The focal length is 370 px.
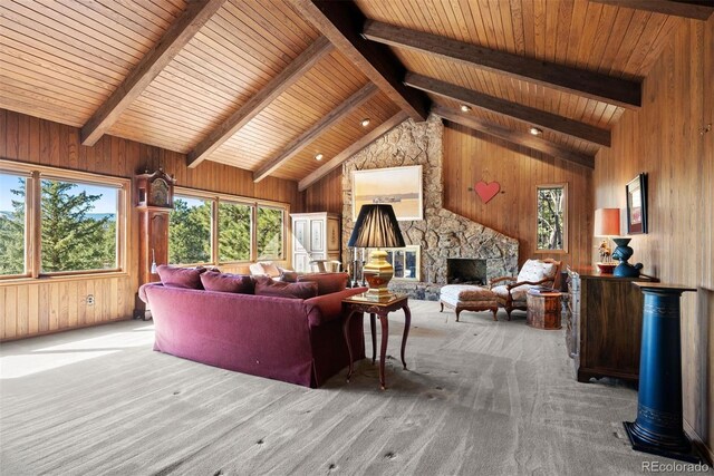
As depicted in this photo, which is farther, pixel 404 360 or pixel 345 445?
pixel 404 360

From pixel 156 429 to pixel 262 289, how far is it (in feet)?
4.18

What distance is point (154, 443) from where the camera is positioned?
2.21 meters

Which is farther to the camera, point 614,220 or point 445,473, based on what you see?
point 614,220

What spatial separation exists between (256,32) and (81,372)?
428 centimetres

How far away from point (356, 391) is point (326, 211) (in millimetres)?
6677

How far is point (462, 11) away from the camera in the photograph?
11.4 ft

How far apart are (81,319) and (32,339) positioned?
0.64 meters

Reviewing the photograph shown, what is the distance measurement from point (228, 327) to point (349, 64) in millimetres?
4630

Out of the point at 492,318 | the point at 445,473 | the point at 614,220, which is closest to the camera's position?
the point at 445,473

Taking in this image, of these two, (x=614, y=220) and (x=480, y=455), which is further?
(x=614, y=220)

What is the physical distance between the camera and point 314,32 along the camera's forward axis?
5.11 meters

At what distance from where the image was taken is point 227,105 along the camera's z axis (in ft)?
19.2

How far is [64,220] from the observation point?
5.03m

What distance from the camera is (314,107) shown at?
271 inches

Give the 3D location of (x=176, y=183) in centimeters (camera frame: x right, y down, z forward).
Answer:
(-315, -96, 643)

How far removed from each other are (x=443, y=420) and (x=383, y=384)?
64 centimetres

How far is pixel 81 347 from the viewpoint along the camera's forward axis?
4172mm

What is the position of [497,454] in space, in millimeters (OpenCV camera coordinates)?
(794, 1228, 2088)

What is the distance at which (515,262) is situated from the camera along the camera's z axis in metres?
7.18

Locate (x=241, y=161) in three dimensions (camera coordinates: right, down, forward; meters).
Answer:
(-2.37, -1.58, 7.54)

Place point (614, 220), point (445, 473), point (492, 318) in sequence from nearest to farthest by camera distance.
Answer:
point (445, 473)
point (614, 220)
point (492, 318)

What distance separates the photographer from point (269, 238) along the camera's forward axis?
8.70 metres
